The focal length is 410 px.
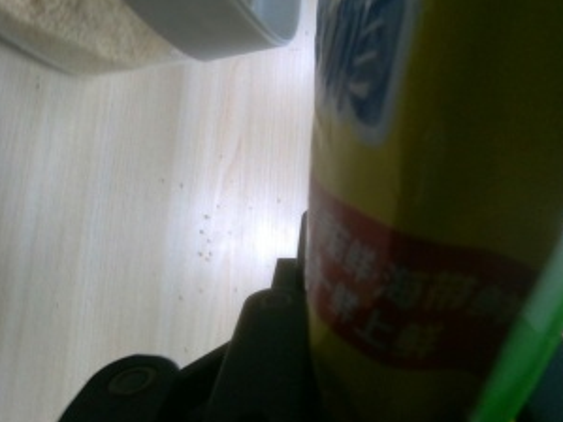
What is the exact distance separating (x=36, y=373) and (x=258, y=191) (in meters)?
0.203

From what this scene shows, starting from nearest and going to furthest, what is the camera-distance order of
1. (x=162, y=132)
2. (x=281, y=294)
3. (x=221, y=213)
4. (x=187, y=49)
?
(x=281, y=294) < (x=187, y=49) < (x=162, y=132) < (x=221, y=213)

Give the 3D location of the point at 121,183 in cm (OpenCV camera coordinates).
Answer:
(-8.1, -1.4, 21.9)

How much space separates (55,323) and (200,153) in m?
0.131

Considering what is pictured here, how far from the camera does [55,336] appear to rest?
0.619ft

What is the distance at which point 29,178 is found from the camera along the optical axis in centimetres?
17.7

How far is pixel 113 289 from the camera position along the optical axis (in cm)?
21.6

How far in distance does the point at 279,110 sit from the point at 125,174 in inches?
7.72

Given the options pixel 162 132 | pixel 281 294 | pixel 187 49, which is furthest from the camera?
pixel 162 132

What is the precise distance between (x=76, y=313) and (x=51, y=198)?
0.054 metres

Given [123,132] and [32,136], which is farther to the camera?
[123,132]

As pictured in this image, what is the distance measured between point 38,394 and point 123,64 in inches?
5.65

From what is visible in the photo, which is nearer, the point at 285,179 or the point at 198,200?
the point at 198,200

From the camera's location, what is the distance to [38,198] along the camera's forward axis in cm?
18.0

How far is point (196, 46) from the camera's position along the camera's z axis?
14.7cm

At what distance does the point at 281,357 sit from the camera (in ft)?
0.225

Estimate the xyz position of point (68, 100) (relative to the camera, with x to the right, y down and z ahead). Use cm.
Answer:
(-9.3, -4.9, 19.1)

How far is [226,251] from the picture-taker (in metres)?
0.305

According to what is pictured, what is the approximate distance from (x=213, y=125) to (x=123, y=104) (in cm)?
8.0

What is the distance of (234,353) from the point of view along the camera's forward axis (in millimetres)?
70

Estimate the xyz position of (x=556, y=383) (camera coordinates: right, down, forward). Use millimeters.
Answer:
(43, 27, 59)

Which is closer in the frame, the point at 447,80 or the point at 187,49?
the point at 447,80

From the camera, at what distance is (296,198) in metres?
0.416
